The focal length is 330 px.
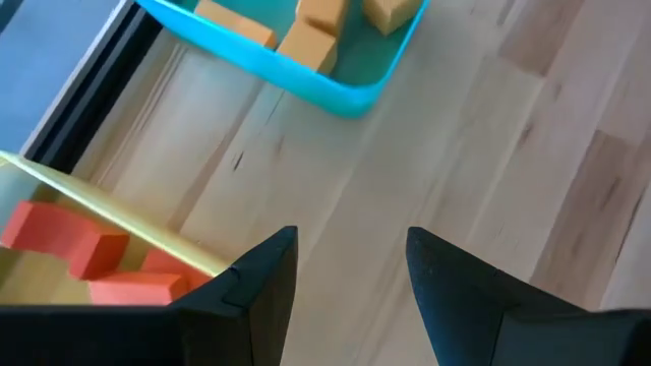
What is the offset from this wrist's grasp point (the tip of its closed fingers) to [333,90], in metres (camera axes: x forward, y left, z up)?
(0.071, 0.007, 0.071)

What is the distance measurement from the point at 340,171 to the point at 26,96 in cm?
25.5

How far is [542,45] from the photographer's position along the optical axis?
9.36 inches

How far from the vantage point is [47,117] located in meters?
0.23

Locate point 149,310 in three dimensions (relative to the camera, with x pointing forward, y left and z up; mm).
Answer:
(36, 19, -14)

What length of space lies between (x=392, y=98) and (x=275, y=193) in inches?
4.25

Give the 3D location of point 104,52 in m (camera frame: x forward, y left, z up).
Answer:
(0.236, 0.162, 0.097)

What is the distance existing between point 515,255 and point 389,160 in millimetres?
104

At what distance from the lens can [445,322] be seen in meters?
0.08

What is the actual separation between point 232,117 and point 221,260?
0.10m

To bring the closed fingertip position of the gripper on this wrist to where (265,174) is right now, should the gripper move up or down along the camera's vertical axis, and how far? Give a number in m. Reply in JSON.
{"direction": "up", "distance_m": 0.027}

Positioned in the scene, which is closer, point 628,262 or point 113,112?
point 628,262

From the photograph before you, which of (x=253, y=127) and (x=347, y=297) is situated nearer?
(x=347, y=297)

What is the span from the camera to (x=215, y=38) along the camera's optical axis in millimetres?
202

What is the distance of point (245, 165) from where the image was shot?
234 millimetres

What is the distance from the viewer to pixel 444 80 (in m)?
0.24

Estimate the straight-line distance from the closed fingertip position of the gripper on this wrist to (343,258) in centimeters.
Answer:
11.5

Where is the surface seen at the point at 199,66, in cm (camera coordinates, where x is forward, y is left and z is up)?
(24.9, 9.7, 9.1)

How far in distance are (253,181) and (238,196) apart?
0.01m

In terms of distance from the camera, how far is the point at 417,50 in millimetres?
242

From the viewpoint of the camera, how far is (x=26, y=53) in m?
0.26

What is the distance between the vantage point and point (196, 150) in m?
0.24

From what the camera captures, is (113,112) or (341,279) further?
(113,112)

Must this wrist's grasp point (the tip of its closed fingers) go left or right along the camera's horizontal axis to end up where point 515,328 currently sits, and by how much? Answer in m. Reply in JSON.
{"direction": "right", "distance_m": 0.023}
